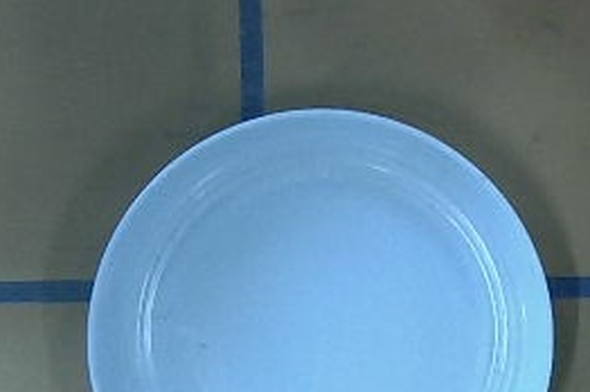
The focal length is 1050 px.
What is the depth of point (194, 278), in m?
0.462
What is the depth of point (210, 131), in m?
0.460
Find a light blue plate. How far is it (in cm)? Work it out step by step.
Pixel: (323, 343)
Edge pixels: (88, 339), (550, 339)
Size in the image = 550 − 88 = 462 px
Physical size ≈ 20.0 cm
Distance = focal length × physical size / size in the image = 1050 × 20.0 / 462 = 45.5 cm
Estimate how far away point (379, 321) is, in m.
0.468
